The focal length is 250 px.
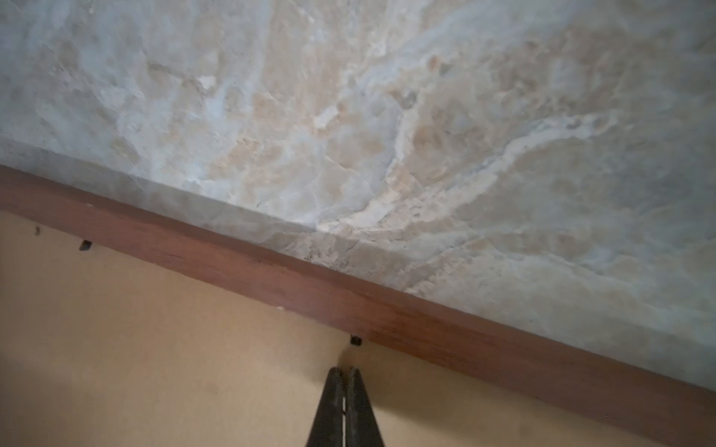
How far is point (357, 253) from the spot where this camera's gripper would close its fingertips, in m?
0.046

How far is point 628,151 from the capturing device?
78mm

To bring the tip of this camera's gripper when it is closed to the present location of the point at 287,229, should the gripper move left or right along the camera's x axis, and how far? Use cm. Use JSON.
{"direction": "left", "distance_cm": 2.3}

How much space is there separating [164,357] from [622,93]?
0.195 meters

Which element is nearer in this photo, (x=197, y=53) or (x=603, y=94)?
(x=603, y=94)

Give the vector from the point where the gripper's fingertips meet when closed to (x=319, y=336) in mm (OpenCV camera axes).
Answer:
(-10, -14, 7)

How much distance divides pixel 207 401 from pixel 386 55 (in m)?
0.152

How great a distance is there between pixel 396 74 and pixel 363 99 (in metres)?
0.014

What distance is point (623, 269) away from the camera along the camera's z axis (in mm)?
81

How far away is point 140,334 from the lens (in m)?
0.116

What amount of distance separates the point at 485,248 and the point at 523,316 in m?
0.026

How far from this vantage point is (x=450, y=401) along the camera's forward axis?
9.2cm

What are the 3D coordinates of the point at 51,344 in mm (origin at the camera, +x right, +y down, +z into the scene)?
(-149, 49, 126)

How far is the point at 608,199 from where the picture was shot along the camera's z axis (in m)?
0.080

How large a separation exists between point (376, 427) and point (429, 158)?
8.0cm

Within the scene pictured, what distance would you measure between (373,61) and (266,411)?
13.7cm

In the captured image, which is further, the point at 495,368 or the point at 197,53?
the point at 197,53

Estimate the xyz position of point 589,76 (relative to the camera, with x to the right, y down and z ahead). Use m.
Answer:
(0.076, -0.048, 0.078)

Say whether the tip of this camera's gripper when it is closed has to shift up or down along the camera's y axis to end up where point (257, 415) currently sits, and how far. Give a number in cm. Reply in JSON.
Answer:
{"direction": "down", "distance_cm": 2.1}

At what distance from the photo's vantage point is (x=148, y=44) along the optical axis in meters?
0.106

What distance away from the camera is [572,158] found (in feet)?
0.266

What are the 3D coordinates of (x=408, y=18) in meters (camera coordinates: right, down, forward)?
(0.021, -0.071, 0.086)

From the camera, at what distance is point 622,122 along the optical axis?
0.255 feet

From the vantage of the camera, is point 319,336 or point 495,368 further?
point 319,336

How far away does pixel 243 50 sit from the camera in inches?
3.86
